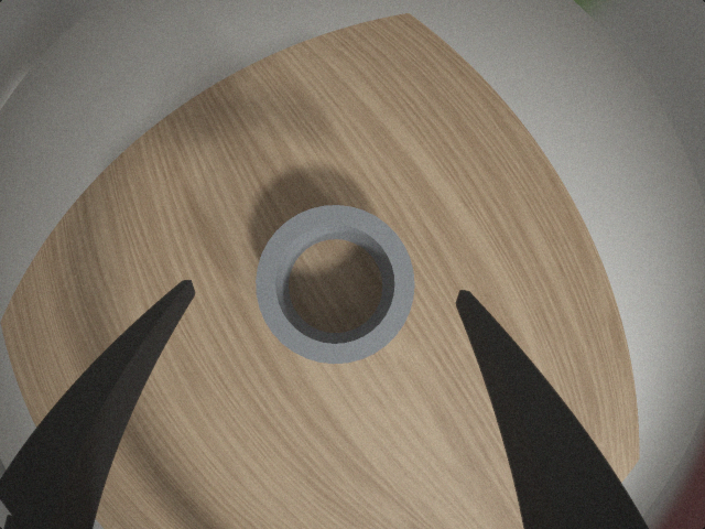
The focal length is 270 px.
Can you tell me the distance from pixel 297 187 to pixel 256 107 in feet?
0.347

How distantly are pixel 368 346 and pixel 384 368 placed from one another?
0.194 ft

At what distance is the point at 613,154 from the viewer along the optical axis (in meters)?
1.102

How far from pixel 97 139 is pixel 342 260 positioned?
5.613 ft

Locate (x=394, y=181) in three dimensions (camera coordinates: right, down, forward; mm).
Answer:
(37, -73, 231)

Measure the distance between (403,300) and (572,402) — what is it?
0.268 metres

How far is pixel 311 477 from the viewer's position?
0.647 feet

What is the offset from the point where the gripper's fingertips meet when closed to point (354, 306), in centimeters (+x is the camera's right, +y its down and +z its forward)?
(1.3, 2.4, 12.2)

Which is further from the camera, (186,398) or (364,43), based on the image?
(364,43)

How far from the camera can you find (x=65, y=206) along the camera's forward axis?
0.873 meters

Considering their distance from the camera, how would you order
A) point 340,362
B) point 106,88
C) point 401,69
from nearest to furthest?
point 340,362 < point 401,69 < point 106,88

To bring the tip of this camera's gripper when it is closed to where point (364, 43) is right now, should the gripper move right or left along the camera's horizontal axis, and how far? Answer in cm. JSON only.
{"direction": "right", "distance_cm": 2.5}

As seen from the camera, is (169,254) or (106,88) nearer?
(169,254)

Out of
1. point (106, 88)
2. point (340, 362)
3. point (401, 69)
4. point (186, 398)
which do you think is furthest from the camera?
point (106, 88)

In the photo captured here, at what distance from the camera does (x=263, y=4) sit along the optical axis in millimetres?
1070

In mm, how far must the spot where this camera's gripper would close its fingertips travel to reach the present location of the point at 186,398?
209

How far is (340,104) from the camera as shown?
0.237 m

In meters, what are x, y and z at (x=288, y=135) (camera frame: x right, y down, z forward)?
(-0.060, -0.121, 0.231)

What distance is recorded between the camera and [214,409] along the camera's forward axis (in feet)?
0.655

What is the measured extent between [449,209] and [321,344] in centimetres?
16.0

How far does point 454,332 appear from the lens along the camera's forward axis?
21.9 centimetres

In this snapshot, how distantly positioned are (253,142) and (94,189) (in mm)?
218

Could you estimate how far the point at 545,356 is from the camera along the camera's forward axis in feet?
0.728

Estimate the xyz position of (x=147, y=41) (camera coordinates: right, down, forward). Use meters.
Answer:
(-1.380, -1.499, 1.013)

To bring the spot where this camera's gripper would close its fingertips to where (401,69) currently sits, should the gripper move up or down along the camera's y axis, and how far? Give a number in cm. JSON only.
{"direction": "up", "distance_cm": 22.7}

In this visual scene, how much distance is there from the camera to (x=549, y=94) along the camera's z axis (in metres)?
1.104

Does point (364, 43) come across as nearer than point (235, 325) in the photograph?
No
